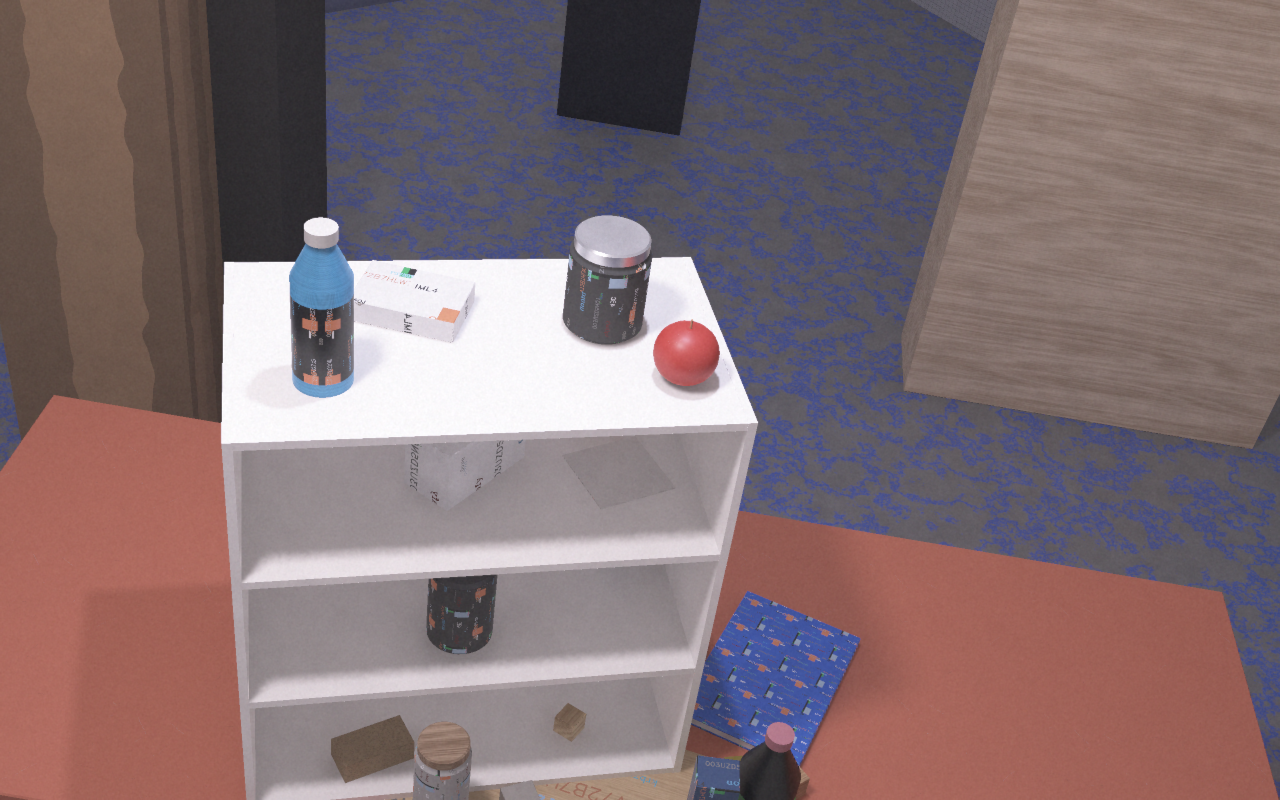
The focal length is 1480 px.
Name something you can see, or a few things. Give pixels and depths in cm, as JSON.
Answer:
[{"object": "book", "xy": [771, 674], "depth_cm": 191.2}]

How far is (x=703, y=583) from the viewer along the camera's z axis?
5.328ft

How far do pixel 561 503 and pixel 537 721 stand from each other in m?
0.359

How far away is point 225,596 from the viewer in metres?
1.920

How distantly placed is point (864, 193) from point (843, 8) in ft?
4.255

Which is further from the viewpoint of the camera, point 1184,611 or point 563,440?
point 1184,611

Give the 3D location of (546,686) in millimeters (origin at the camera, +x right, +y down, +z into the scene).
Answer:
(-117, 358, 1853)

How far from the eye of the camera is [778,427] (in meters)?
3.375

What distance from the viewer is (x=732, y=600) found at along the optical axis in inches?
79.73

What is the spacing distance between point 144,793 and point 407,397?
619 millimetres

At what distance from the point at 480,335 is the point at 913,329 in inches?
86.53

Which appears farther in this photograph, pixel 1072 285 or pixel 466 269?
pixel 1072 285

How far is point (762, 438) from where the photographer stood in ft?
10.950

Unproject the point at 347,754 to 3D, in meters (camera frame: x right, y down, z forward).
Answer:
(-0.335, 0.406, 1.700)

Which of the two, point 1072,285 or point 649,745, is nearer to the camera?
point 649,745

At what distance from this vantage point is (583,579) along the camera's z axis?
1755mm

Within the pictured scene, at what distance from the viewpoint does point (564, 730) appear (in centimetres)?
178.7

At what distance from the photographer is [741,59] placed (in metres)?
4.852
